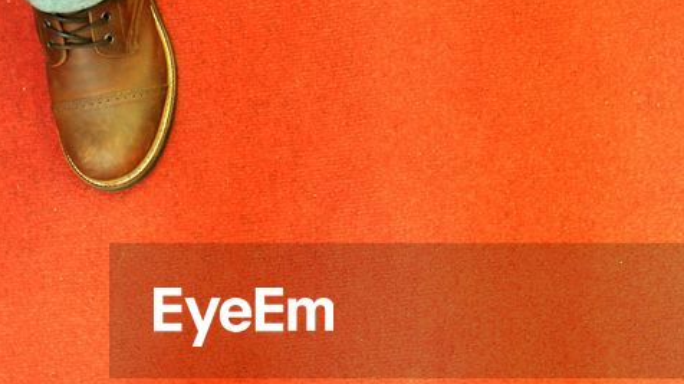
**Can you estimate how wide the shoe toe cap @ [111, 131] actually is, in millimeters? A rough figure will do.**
The shoe toe cap @ [111, 131] has a width of 107 millimetres.

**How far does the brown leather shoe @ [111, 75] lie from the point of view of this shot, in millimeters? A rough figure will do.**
The range from the camera to the brown leather shoe @ [111, 75] is 985 millimetres.

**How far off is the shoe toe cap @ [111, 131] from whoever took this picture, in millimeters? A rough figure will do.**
Seen from the camera, the shoe toe cap @ [111, 131] lies at a depth of 994 millimetres.

